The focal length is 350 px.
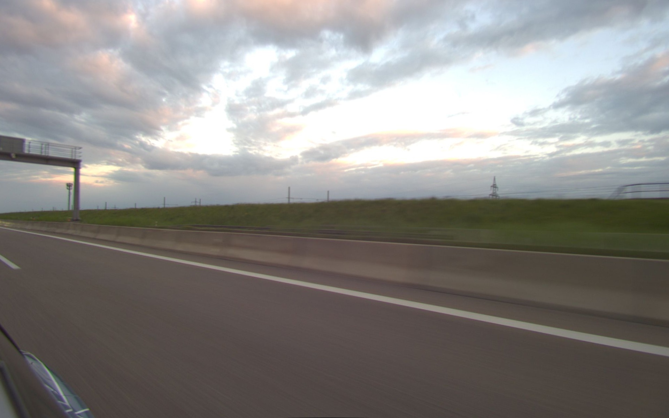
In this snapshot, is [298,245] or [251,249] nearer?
[298,245]

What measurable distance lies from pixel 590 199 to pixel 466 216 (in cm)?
857

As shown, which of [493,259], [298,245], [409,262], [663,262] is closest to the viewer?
[663,262]

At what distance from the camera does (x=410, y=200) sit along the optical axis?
3628 cm

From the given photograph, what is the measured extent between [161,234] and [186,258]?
3.63m

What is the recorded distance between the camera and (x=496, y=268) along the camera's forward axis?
594 centimetres

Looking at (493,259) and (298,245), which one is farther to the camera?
(298,245)

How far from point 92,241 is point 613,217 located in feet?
105

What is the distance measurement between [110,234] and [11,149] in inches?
558

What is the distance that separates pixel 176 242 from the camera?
45.4 feet

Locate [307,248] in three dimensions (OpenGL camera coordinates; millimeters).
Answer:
(-572, -1022, -9005)

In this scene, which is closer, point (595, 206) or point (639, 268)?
point (639, 268)

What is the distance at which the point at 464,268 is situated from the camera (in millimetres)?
6305

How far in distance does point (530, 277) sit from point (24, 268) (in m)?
12.7

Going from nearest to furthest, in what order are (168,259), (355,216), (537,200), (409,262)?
(409,262), (168,259), (537,200), (355,216)

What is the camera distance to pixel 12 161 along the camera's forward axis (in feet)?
82.5

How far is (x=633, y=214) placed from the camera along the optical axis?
22380 mm

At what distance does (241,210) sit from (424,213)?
31.3 m

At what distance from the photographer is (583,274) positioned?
5.17 meters

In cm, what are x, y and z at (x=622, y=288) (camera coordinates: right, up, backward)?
(408, -109, -485)

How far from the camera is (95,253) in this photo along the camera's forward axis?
14.0m

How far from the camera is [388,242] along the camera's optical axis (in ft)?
26.0

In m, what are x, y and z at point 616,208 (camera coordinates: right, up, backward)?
(19.35, -0.07, -23.43)
